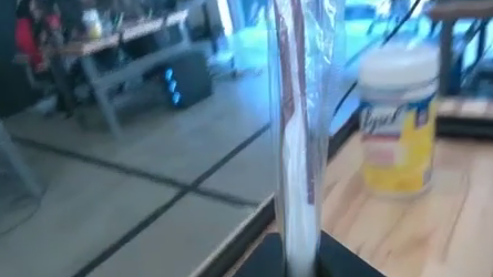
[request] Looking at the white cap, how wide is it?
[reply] Approximately 3.8 inches.
